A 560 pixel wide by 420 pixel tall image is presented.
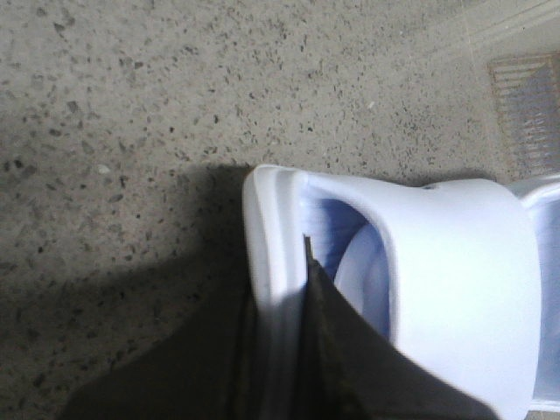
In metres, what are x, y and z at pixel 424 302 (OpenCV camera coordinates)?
(0.048, 0.037, 0.143)

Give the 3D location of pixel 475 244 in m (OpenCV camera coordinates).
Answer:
(0.074, 0.020, 0.163)

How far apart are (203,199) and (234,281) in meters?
0.04

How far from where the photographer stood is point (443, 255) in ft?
0.49

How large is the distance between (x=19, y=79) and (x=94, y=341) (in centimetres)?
7.0

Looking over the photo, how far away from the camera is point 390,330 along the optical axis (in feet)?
0.45

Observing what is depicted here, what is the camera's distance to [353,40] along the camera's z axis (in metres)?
0.23

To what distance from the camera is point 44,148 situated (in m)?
0.11

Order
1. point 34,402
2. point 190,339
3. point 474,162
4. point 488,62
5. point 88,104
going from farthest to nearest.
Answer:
point 488,62
point 474,162
point 88,104
point 34,402
point 190,339

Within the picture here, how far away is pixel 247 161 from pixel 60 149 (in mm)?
63

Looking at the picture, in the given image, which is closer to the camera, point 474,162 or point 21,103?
point 21,103

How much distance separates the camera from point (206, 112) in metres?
0.15

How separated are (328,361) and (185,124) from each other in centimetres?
9.6

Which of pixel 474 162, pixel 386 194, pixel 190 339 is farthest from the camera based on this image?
pixel 474 162

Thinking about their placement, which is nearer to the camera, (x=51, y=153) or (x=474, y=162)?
(x=51, y=153)

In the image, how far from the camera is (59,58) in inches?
4.69

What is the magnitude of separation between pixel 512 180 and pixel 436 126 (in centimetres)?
12.6

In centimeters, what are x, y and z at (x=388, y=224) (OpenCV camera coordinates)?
(3.6, 1.1, 14.2)

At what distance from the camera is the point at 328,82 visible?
20.4 cm

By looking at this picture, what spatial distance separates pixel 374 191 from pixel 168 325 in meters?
0.08

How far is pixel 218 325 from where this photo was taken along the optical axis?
82 millimetres

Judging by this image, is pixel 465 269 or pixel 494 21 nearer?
pixel 465 269

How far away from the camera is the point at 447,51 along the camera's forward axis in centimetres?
31.1
